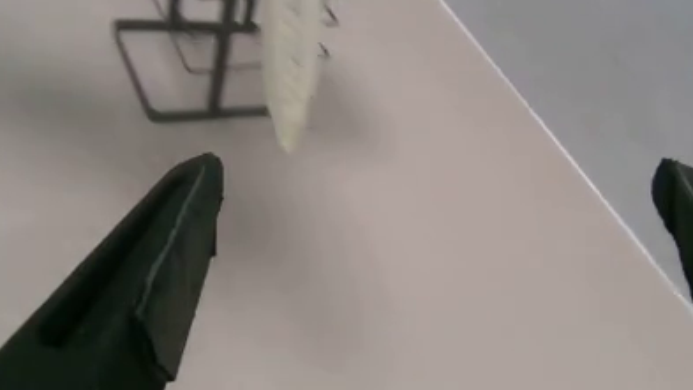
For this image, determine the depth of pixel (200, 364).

Approx. 36.0 centimeters.

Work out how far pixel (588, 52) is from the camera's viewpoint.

Approx. 59.4 centimeters.

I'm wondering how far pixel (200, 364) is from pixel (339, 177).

Approx. 19.8 centimeters.

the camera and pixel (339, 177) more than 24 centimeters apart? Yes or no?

Yes.

